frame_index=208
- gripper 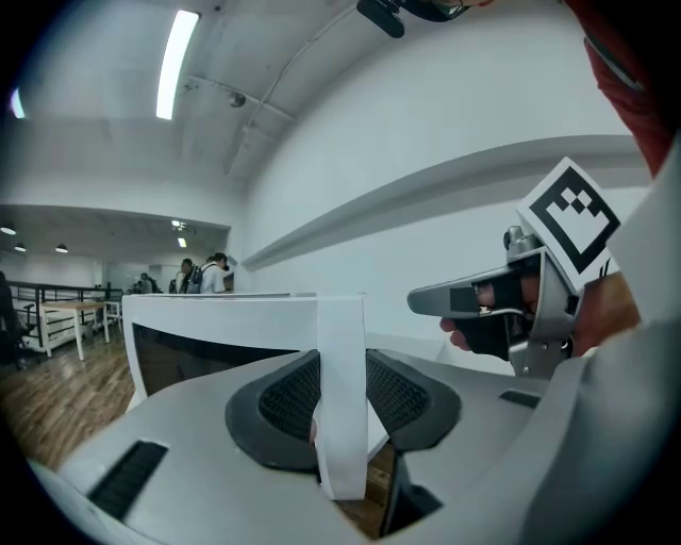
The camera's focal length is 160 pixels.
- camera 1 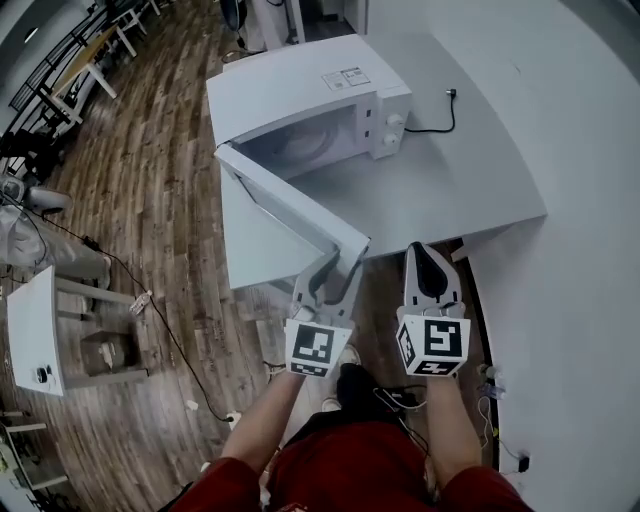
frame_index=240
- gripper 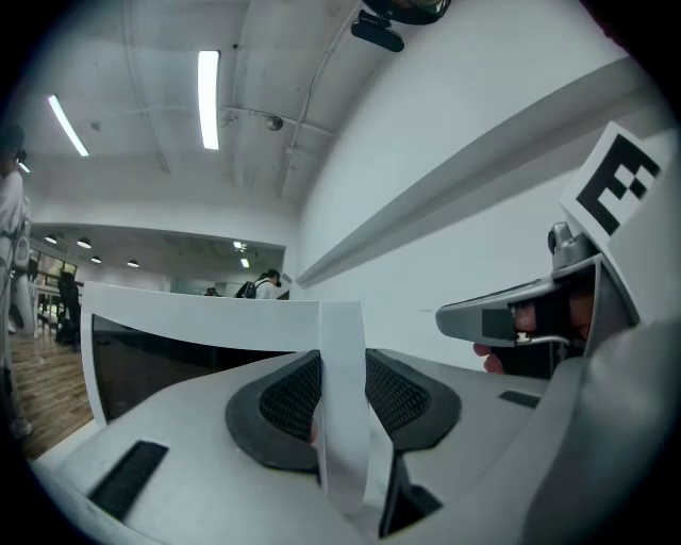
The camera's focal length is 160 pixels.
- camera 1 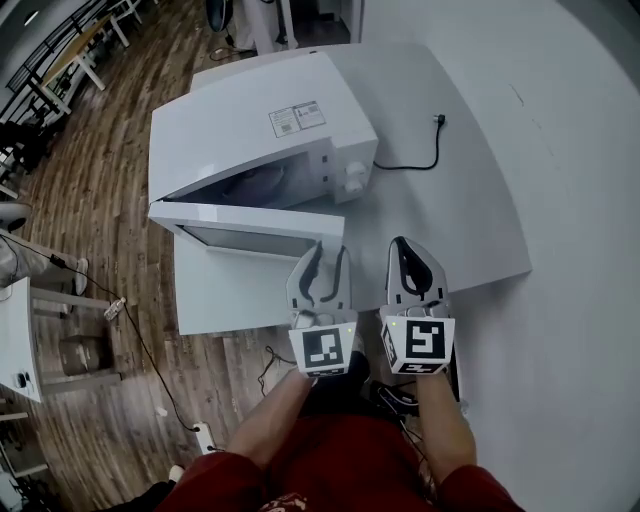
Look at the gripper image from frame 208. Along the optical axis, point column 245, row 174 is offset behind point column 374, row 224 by 1.44 m.
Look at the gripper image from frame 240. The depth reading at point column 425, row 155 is 0.52 m.
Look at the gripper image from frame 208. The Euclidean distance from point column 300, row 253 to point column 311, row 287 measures 0.34 m.
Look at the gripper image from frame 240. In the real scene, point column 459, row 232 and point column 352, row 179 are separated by 0.84 m, point to point.
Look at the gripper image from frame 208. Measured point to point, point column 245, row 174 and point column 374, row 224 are 2.79 m apart.
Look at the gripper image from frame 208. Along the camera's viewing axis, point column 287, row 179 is 1.37 m out.
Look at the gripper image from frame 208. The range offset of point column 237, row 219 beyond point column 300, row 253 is 1.02 m.
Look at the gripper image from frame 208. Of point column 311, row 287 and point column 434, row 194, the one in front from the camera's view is point column 434, row 194.
